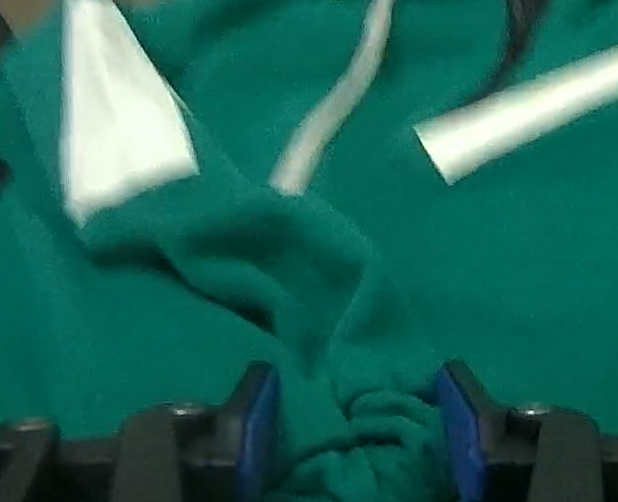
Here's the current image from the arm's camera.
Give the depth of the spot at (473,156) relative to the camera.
25.2 cm
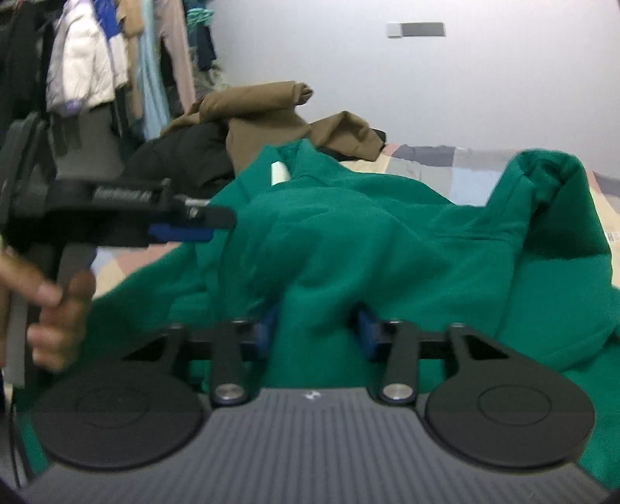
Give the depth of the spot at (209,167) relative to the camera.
57.5 cm
